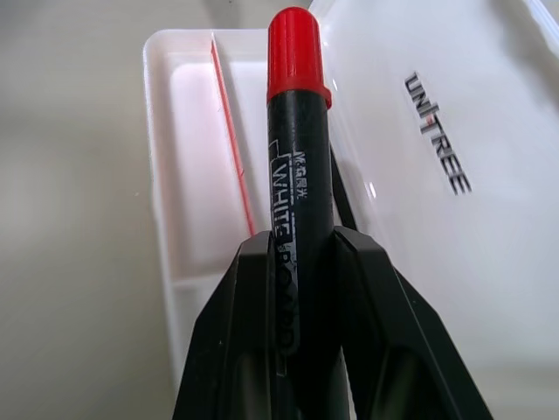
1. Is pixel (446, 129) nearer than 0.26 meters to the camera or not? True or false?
True.
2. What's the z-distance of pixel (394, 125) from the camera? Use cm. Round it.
~15 centimeters.
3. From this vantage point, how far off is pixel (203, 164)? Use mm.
~178 millimeters.
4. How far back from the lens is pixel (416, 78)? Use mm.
~138 millimeters.
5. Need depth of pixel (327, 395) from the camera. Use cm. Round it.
~8 centimeters.
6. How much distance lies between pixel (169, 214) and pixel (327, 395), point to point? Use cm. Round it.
~12 centimeters.
